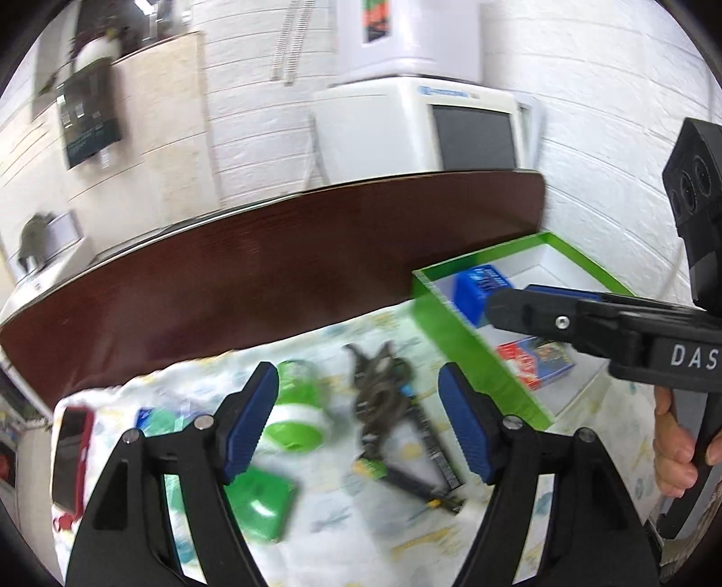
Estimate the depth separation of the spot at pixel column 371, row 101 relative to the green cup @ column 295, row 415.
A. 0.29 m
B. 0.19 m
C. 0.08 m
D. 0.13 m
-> D
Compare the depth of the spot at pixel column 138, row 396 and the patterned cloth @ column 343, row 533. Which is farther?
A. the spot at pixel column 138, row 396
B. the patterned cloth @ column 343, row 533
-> A
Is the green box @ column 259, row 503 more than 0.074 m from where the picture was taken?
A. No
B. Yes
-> B
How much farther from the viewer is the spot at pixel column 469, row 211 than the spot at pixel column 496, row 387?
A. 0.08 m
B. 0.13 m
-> A
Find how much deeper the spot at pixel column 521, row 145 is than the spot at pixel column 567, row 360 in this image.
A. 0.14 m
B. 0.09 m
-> B
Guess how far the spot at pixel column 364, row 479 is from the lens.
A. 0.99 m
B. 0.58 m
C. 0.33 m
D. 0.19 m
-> D
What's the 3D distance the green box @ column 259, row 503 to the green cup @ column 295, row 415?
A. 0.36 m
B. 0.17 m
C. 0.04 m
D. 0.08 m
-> D
